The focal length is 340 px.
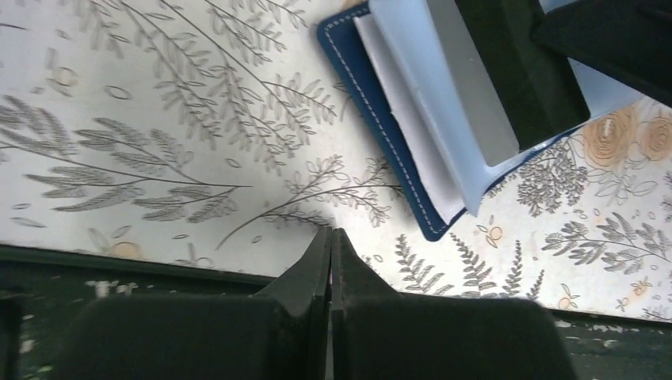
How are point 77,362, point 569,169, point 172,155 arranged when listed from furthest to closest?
point 569,169 > point 172,155 > point 77,362

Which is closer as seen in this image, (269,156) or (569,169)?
(269,156)

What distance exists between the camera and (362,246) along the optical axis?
0.16m

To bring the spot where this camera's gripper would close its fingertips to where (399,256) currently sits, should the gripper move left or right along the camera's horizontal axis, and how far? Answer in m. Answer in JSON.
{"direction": "right", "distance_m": 0.032}

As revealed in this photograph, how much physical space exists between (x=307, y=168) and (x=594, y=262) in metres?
0.19

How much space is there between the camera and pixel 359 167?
0.15 metres

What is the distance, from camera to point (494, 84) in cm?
15.4

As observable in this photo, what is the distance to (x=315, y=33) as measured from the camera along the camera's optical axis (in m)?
0.14

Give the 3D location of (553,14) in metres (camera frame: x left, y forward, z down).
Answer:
(-0.094, 0.147, -0.078)

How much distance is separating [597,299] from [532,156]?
0.367 ft

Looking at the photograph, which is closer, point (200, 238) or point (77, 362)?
point (77, 362)

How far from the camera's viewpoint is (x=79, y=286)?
12.9 centimetres

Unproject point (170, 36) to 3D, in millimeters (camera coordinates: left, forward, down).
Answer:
(61, 124, -58)

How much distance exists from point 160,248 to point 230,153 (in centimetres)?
4.7

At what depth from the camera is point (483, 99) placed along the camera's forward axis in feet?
0.51

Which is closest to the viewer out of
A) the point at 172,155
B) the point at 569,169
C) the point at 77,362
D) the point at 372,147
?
the point at 77,362

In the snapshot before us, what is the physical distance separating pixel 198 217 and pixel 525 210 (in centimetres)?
16.4

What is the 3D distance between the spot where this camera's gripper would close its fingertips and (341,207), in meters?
0.01

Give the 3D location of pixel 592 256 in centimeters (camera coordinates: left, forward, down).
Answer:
(-15.4, 20.3, 3.8)

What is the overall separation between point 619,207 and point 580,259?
0.04 m

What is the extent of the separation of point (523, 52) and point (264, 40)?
116mm

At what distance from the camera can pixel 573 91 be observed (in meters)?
0.16

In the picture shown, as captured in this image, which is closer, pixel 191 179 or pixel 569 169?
pixel 191 179

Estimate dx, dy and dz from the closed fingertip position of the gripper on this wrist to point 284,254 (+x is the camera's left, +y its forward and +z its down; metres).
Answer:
(0.021, 0.000, 0.008)

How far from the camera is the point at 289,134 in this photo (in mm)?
142

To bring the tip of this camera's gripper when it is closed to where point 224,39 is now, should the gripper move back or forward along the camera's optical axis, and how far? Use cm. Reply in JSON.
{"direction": "back", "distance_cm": 2.0}

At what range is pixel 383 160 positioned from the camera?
0.16 m
